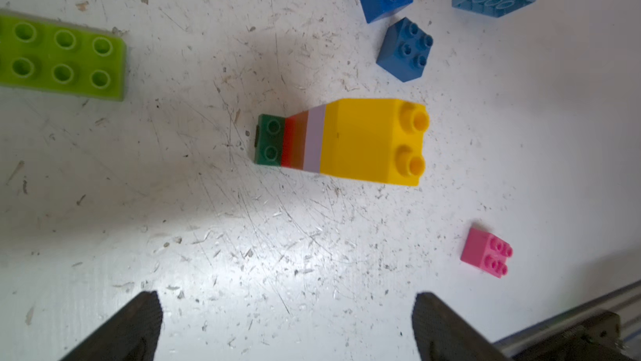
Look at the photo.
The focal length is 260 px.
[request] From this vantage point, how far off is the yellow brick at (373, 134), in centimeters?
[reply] It's 11 cm away.
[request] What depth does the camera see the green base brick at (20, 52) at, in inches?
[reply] The depth is 5 in.
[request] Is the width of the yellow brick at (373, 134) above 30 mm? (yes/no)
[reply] Yes.
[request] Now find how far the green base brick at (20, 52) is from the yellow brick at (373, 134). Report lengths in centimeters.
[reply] Looks like 17 cm.
